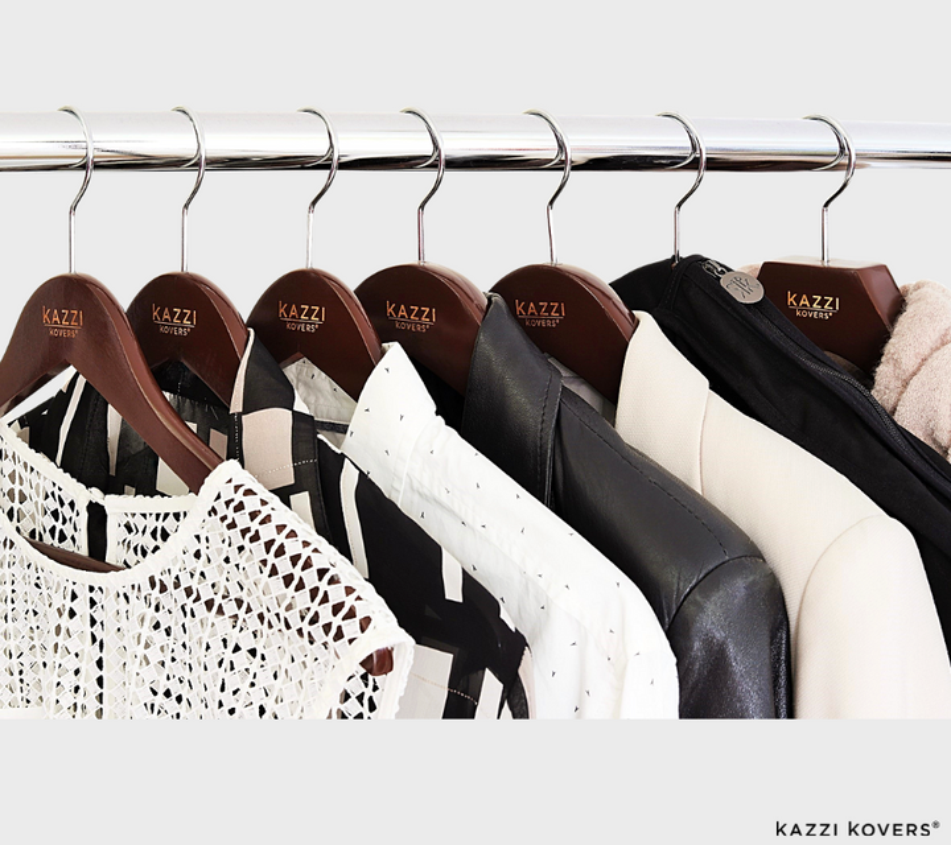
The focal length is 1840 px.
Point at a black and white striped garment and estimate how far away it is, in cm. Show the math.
Location: (330, 505)
Edge pixels: (73, 378), (528, 667)
Apparent size = √((528 - 73)² + (667 - 378)²) = 539 px
Physical size ≈ 27.8 cm
Depth = focal length × physical size / apparent size = 1840 × 27.8 / 539 = 94.9 cm
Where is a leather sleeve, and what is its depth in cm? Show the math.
Location: (679, 568)
Edge pixels: (560, 407), (787, 713)
Apparent size = √((787 - 560)² + (713 - 407)²) = 381 px
Physical size ≈ 19.4 cm
Depth = focal length × physical size / apparent size = 1840 × 19.4 / 381 = 93.7 cm
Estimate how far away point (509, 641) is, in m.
0.90
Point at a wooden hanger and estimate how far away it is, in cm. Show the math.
Location: (192, 314)
Edge pixels: (176, 108), (226, 404)
Apparent size = √((226 - 176)² + (404 - 108)²) = 300 px
Physical size ≈ 16.5 cm
Depth = focal length × physical size / apparent size = 1840 × 16.5 / 300 = 101.2 cm
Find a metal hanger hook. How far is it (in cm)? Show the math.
Location: (198, 177)
Edge pixels: (184, 272), (196, 116)
Apparent size = √((196 - 184)² + (272 - 116)²) = 156 px
Physical size ≈ 8.4 cm
Depth = focal length × physical size / apparent size = 1840 × 8.4 / 156 = 99.1 cm
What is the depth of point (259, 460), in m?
0.96
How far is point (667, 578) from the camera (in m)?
0.93
